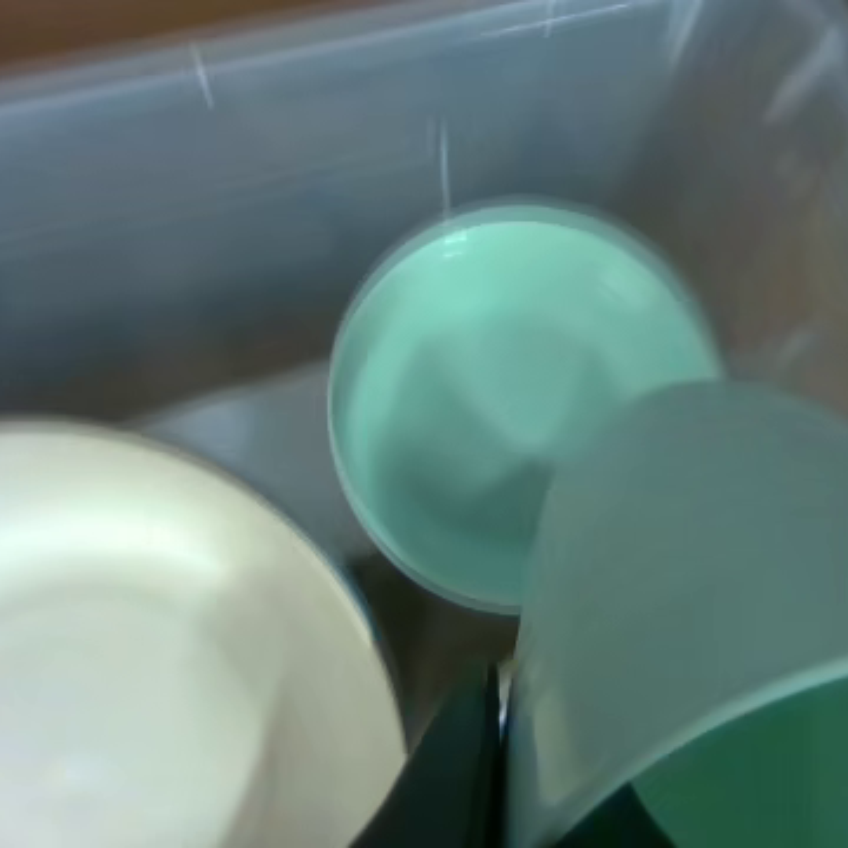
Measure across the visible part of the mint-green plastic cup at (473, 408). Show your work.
Physical span ≈ 12.2 cm
Edge pixels: (368, 531), (623, 234)
Span in pixels = √((623 - 368)² + (531 - 234)²) = 391 px
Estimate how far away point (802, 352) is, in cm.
32.6
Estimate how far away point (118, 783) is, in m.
0.237
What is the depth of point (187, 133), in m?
0.181
